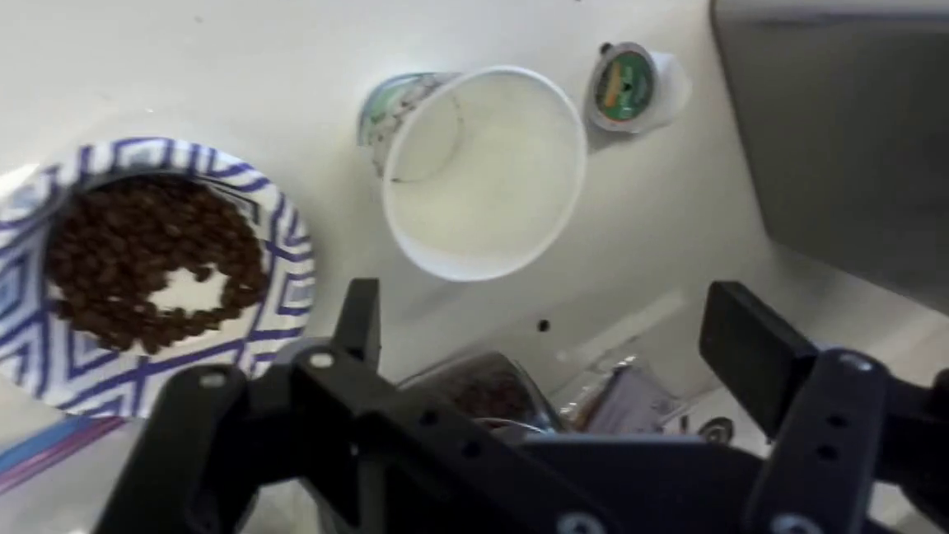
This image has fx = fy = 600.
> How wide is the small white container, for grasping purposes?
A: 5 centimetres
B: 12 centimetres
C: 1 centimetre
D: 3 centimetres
A: 5 centimetres
